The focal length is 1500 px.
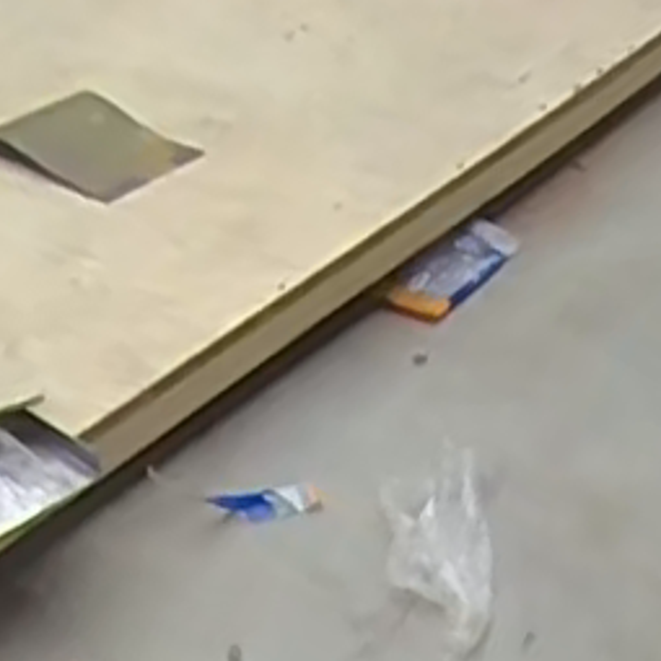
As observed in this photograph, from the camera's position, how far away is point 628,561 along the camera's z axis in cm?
108.4

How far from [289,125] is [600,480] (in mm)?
550

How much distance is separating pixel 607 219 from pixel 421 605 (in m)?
0.602

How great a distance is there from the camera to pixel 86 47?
5.558 feet

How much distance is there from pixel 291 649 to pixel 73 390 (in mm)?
293

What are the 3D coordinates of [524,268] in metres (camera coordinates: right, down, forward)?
(0.181, -0.057, 1.418)

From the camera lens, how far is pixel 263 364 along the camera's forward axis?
1.247 m

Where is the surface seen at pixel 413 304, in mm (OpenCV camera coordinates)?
(76, -23, 1390)

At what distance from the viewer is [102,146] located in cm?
147.0

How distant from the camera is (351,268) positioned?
4.426 ft

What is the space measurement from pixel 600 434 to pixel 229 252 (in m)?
0.362

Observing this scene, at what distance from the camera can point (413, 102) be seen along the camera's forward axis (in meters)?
1.629

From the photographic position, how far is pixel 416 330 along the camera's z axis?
1357 mm

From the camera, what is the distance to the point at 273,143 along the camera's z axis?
4.927 ft

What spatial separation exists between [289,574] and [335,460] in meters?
0.134

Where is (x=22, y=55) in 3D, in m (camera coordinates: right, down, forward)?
(-0.343, -0.303, 1.690)

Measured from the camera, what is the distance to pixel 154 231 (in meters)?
1.370
